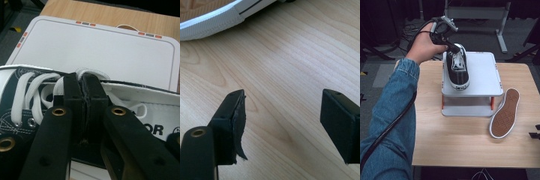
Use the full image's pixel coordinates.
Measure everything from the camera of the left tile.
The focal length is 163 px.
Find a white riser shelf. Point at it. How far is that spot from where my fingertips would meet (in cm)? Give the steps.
Where the fingertips would meet: at (75, 83), depth ≈ 10.8 cm
White riser shelf: at (119, 52), depth ≈ 25.8 cm
Forward = object depth − fingertip depth = 25.8 − 10.8 = 15.0 cm
Right of the fingertips ≈ 7.7 cm
Down from the fingertips ≈ -5.5 cm
Total distance = √(forward² + right² + down²) = √(15.0² + 7.7² + (-5.5)²) = 17.7 cm
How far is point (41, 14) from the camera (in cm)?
56.2
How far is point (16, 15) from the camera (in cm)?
154.9
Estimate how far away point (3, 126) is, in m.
0.132
